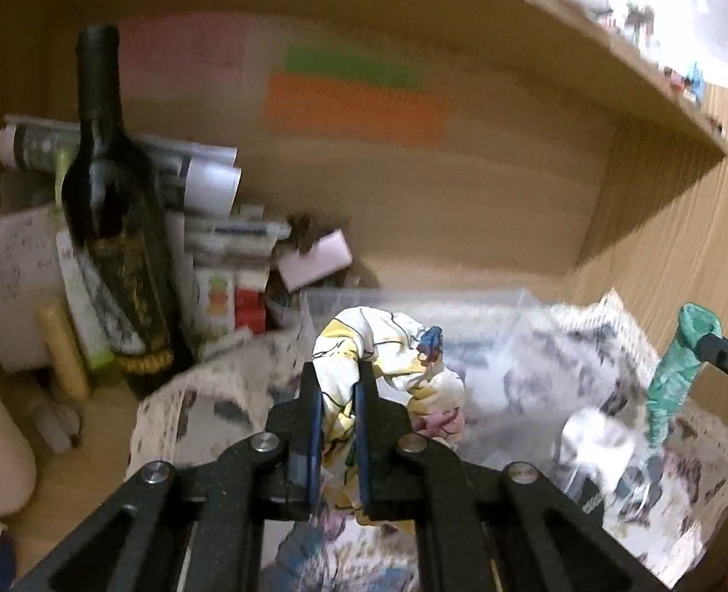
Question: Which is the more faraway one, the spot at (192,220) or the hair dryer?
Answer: Not in frame

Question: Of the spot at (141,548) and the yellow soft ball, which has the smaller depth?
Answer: Not in view

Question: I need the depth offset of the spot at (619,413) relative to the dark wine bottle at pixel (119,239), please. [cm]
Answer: 15.5 cm

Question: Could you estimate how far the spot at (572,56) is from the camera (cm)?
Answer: 21.1 cm

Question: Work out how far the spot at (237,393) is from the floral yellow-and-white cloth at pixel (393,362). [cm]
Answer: 14.6 cm

